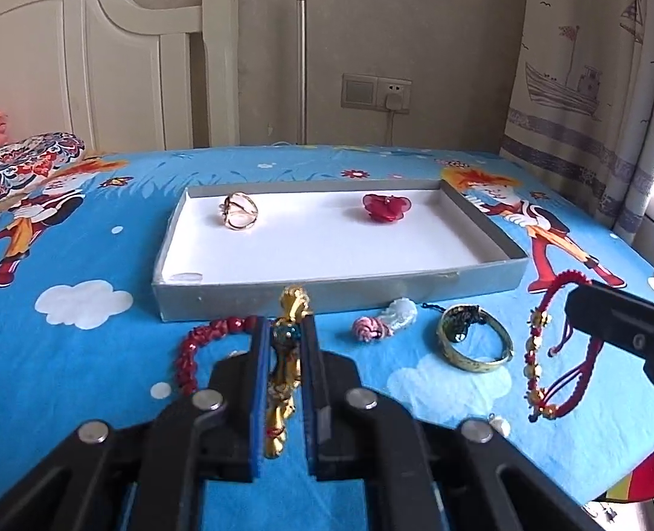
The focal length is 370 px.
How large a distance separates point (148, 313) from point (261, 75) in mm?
769

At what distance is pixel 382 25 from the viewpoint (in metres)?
0.751

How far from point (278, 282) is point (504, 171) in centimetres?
51.8

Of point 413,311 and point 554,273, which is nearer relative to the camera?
point 413,311

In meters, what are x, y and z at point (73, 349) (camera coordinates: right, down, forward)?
(-0.165, 0.060, 0.202)

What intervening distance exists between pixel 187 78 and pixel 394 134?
541 mm

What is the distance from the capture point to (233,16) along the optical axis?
702 millimetres

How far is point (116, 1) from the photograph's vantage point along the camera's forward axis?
0.655m

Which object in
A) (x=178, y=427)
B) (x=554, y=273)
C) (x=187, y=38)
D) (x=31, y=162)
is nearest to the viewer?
(x=178, y=427)

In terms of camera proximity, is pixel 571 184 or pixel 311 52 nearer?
pixel 571 184

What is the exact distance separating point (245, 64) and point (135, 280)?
741 millimetres

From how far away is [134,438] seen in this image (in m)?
0.068

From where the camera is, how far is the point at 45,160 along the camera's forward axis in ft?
1.851

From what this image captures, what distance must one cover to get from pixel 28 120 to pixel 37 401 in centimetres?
111.9

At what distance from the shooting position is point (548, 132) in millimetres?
572

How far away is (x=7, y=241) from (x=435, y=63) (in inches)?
36.67

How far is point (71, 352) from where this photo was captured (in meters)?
0.200

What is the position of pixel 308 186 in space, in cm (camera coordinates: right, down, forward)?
(-1.8, -8.1, 38.0)

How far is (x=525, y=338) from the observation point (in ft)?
0.804

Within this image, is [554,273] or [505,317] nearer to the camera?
[505,317]

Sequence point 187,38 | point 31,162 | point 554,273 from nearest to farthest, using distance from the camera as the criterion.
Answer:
1. point 554,273
2. point 31,162
3. point 187,38

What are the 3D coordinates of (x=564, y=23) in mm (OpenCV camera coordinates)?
(454, -421, 469)

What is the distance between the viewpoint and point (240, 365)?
0.096m
